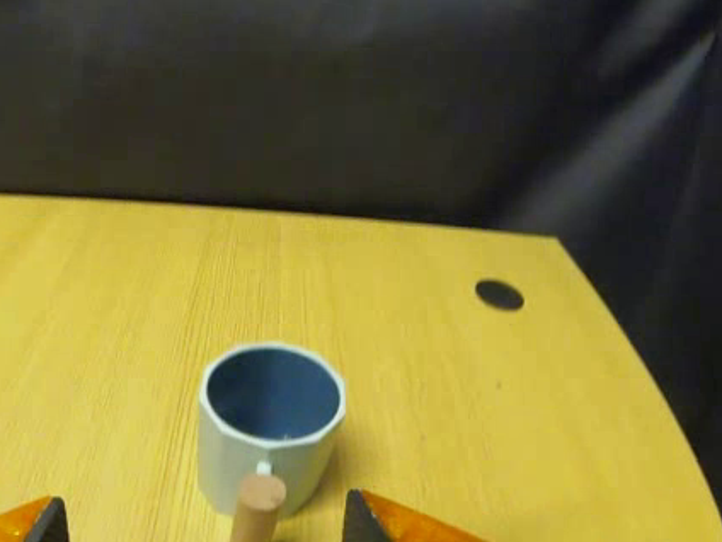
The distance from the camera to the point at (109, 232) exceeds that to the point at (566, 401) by 10.0 cm.
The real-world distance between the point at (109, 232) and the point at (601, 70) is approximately 63.9 cm.
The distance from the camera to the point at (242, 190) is 61.3 cm.
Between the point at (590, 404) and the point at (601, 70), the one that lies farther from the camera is the point at (601, 70).
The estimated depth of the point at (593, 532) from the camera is 31.7 cm.
